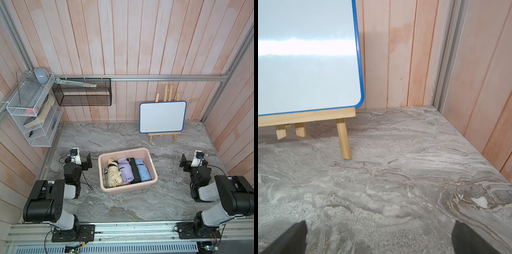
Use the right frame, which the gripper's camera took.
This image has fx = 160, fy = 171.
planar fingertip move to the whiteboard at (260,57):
left by 18.2 cm; up by 8.6 cm
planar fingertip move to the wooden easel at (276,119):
left by 16.0 cm; up by 0.6 cm
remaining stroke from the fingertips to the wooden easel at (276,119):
16.7 cm
